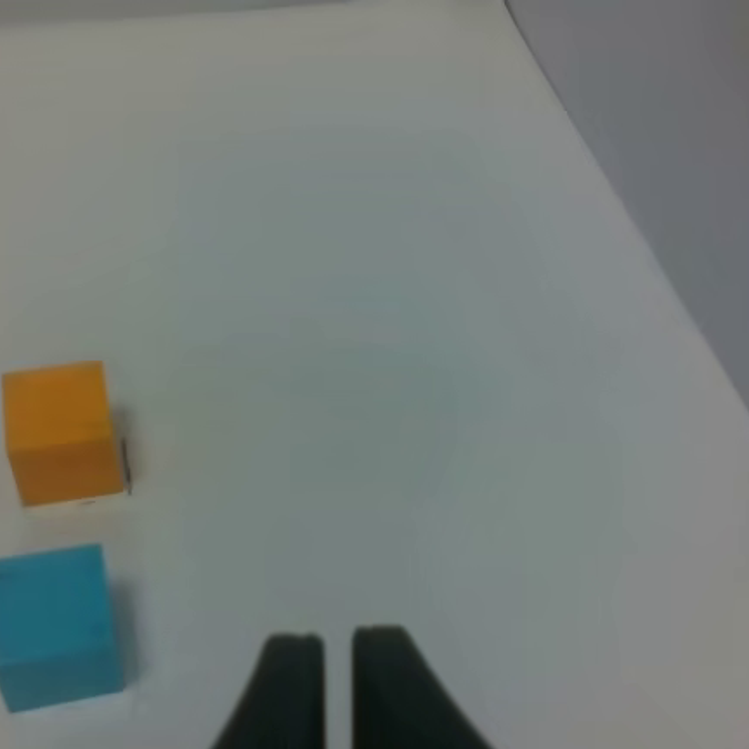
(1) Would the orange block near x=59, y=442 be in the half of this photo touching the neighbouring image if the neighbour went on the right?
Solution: no
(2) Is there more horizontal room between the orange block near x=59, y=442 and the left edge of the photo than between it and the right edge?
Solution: no
